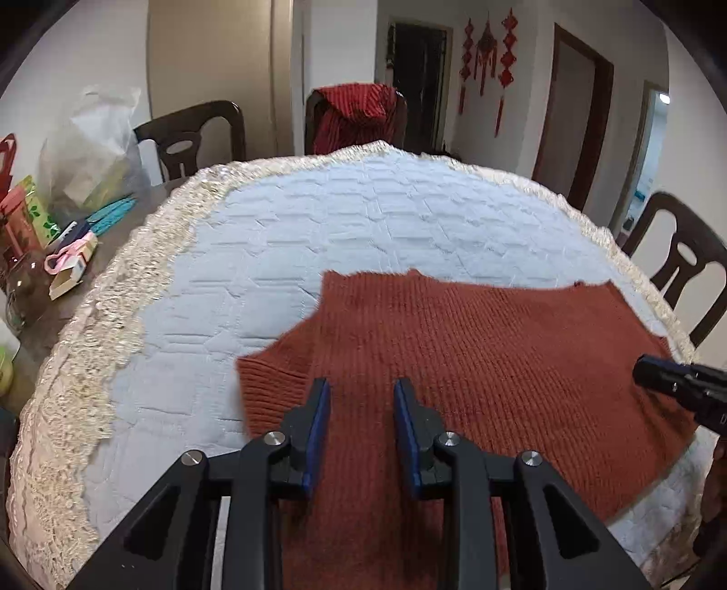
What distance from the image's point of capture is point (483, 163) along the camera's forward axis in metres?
2.338

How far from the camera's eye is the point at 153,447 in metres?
0.113

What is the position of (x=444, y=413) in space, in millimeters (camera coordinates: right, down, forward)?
(41, 49, 125)

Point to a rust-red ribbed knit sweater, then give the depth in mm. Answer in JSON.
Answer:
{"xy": [477, 345], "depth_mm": 158}

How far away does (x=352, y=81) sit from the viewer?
1.370 m

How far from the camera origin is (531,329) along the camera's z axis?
0.560 feet

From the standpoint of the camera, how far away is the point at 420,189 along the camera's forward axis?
1.222 ft

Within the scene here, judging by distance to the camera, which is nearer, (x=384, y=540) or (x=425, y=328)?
(x=384, y=540)

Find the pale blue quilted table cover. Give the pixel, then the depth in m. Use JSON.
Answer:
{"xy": [365, 218], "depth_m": 0.298}

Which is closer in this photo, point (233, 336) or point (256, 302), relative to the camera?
point (233, 336)

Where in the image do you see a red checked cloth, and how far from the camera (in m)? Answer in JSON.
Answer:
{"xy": [355, 113], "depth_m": 0.798}

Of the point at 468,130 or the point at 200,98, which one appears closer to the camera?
the point at 200,98

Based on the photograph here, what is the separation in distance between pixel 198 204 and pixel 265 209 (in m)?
0.130

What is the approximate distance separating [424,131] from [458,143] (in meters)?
0.667

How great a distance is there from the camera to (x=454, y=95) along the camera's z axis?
2464 mm

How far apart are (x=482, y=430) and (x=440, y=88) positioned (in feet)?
12.563

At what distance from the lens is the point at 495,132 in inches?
79.03

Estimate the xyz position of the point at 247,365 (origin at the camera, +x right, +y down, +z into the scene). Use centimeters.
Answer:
(-5.9, 2.8, 13.9)

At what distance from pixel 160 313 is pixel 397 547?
8.88 inches

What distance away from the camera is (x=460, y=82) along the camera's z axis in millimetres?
2279
